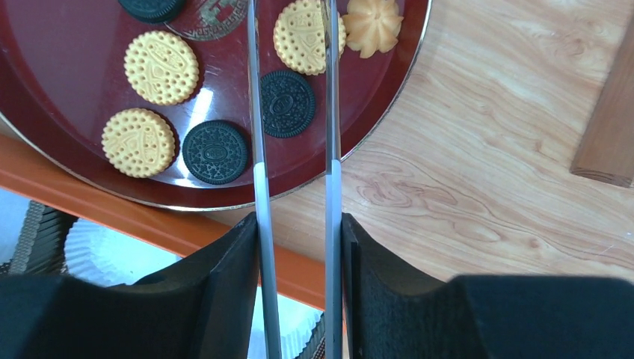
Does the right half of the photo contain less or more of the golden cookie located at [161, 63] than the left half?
less
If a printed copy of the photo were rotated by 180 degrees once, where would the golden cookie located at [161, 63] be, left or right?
right
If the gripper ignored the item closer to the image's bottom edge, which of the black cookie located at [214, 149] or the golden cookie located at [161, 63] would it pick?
the golden cookie
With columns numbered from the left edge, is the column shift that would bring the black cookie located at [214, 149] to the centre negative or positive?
positive
